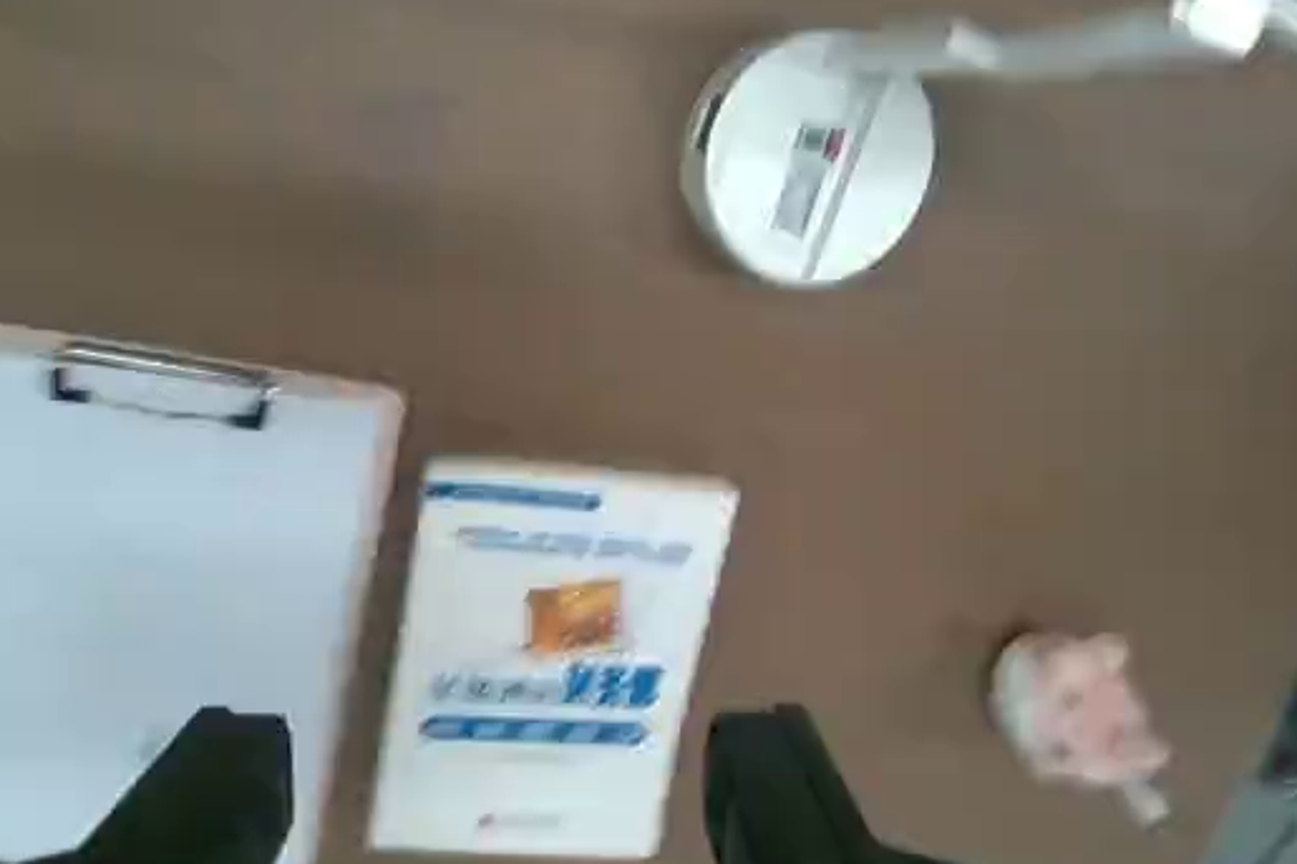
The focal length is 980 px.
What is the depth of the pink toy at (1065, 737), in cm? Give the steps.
Actual span ≈ 7.9 cm
Endpoints: (1020, 755), (1144, 707)
Apparent span = √((1144 - 1020)² + (755 - 707)²) = 133 px
Depth = focal length · actual span / apparent span = 980 · 7.9 / 133 = 58.2 cm
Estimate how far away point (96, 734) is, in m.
0.508
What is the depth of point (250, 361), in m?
0.466
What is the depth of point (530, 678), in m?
0.545
